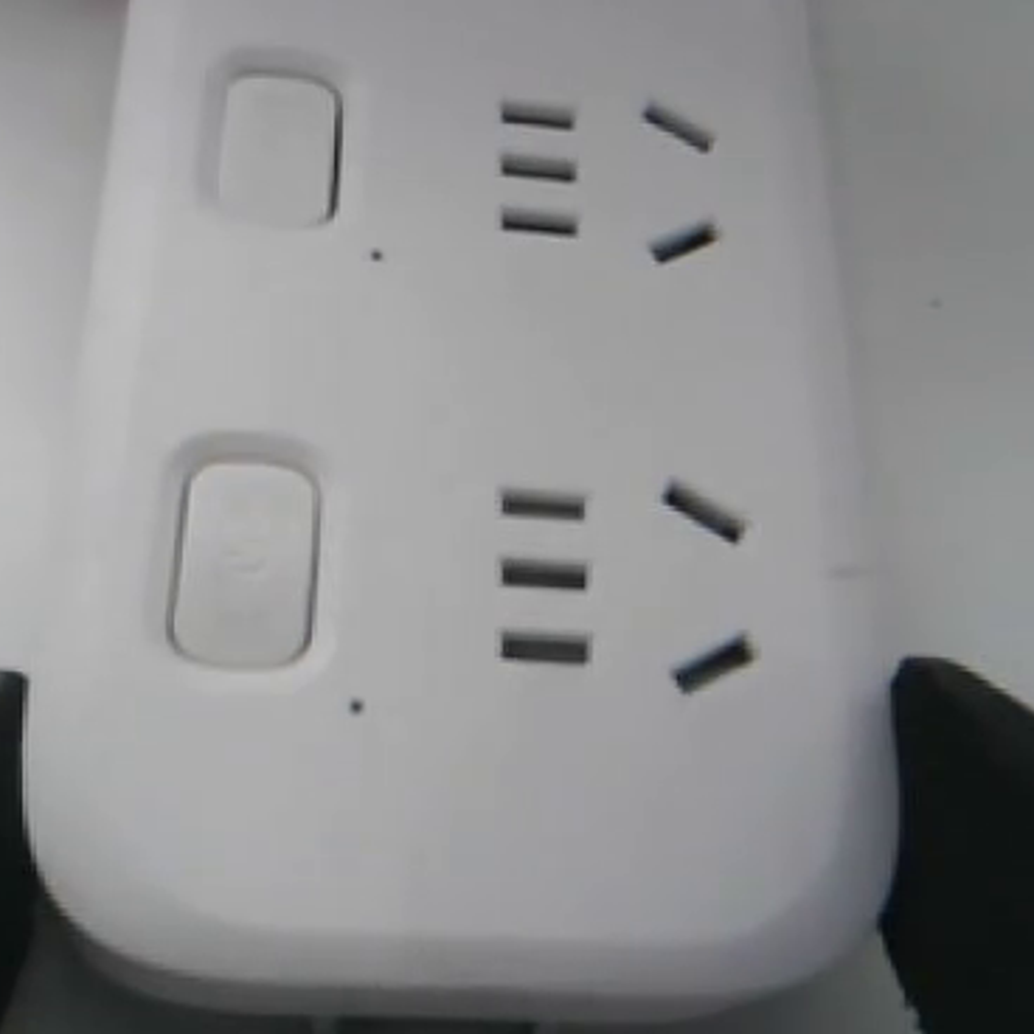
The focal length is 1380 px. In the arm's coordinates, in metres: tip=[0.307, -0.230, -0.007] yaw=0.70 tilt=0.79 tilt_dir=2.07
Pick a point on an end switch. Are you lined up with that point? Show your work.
End switch: at (245, 560)
Going straight down, the gripper lands at: (464, 823)
Offset right in the picture ≈ -0.021 m
Offset up in the picture ≈ 0.017 m
Picture right, in the arm's axes = (cos(yaw), sin(yaw)) = (cos(0.70), sin(0.70)) = (0.765, 0.644)
Picture up, in the arm's axes = (-sin(yaw), cos(yaw)) = (-0.644, 0.765)
Move = offset right × picture right + offset up × picture up = -0.021 × (0.765, 0.644) + 0.017 × (-0.644, 0.765) = (-0.027, -0.001) m
Goal = tip + move = (0.307, -0.230) + (-0.027, -0.001) = (0.280, -0.231) m
Distance to move = √((-0.027)² + (-0.001)²) = 0.027 m
Lined up (within 0.02 m)? 0.027 ≥ 0.02, so no
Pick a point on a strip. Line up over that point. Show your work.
Strip: at (450, 406)
Going straight down, the gripper lands at: (464, 823)
Offset right in the picture ≈ -0.006 m
Offset up in the picture ≈ 0.030 m
Picture right, in the arm's axes = (cos(yaw), sin(yaw)) = (cos(0.70), sin(0.70)) = (0.765, 0.644)
Picture up, in the arm's axes = (-sin(yaw), cos(yaw)) = (-0.644, 0.765)
Move = offset right × picture right + offset up × picture up = -0.006 × (0.765, 0.644) + 0.030 × (-0.644, 0.765) = (-0.024, 0.019) m
Goal = tip + move = (0.307, -0.230) + (-0.024, 0.019) = (0.283, -0.211) m
Distance to move = √((-0.024)² + 0.019²) = 0.031 m
Already lined up (within 0.02 m)? 0.031 ≥ 0.02, so no
